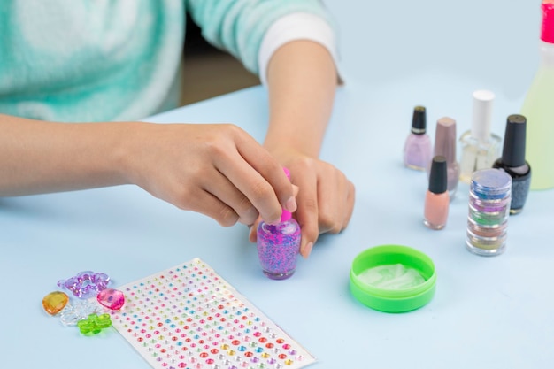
[INFO] range to the white sleeve cuff: 109.9cm
[INFO] the green plastic container camera distance: 81.6cm
[INFO] the nail polish bottle @ (x=279, y=245) depth (from camera): 84.3cm
[INFO] depth to the glitter jar: 86.3cm
[INFO] point (x=164, y=130) vs point (x=283, y=101) farther: point (x=283, y=101)
